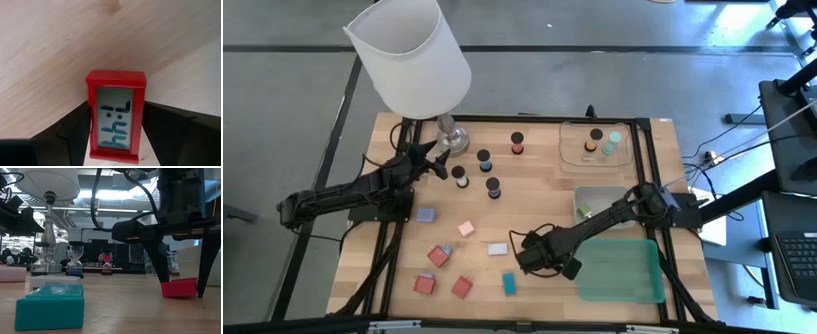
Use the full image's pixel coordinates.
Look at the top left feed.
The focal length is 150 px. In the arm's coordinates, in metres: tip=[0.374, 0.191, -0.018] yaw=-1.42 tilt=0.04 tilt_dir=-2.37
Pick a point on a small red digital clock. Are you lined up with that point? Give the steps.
Small red digital clock: pixel (116, 121)
Spot straight below the gripper: (117, 108)
Offset right in the picture ≈ -0.002 m
Offset up in the picture ≈ -0.001 m
Picture right, in the arm's axes = (cos(yaw), sin(yaw)) = (cos(-1.42), sin(-1.42)) = (0.150, -0.989)
Picture up, in the arm's axes = (-sin(yaw), cos(yaw)) = (0.989, 0.150)
Move = offset right × picture right + offset up × picture up = -0.002 × (0.150, -0.989) + (-0.001) × (0.989, 0.150) = (-0.001, 0.002) m
Target = tip + move = (0.374, 0.191) + (-0.001, 0.002) = (0.373, 0.193) m
Distance to move = √((-0.001)² + 0.002²) = 0.002 m
Lined up (within 0.02 m)? 0.002 < 0.02, so yes
